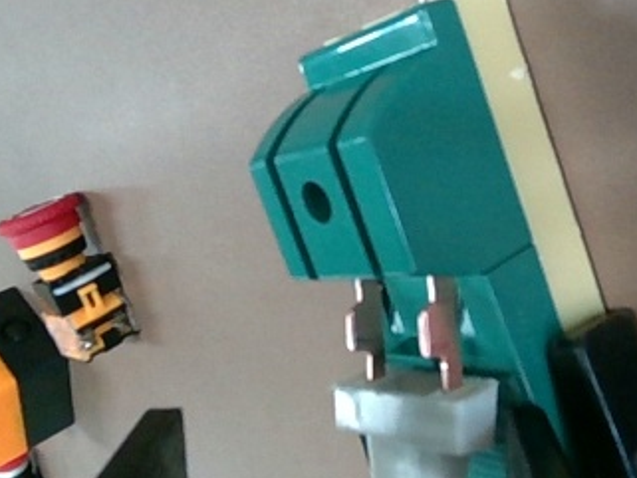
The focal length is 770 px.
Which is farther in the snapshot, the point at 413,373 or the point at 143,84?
the point at 143,84

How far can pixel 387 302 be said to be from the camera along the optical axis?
0.174m

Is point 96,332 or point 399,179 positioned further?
point 96,332

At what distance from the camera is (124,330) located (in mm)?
382

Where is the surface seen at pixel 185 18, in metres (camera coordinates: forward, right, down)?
(0.249, -0.043, -0.072)

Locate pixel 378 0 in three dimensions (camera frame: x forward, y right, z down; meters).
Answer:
(0.182, 0.014, -0.058)

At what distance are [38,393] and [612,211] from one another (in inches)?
16.73

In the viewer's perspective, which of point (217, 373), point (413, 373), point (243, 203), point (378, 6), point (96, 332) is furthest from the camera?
point (96, 332)

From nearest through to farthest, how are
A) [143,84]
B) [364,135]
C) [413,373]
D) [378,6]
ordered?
[364,135] → [413,373] → [378,6] → [143,84]

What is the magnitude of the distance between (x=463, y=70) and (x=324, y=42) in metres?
0.066

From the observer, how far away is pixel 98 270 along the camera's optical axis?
1.213ft

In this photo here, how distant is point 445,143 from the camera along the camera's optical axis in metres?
0.142

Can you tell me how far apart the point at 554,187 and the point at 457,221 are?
2.8 centimetres

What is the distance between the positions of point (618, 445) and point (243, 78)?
0.152m

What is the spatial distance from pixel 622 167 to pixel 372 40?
5.7cm

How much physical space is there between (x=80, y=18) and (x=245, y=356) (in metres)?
0.148

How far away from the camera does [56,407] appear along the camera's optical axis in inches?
20.34

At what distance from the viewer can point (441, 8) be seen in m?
0.143

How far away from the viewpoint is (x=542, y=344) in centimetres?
15.2

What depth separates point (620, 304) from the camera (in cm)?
16.2

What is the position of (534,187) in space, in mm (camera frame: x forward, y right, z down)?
(154, 45, -11)

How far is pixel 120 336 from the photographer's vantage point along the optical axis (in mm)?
381

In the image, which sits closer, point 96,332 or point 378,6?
point 378,6
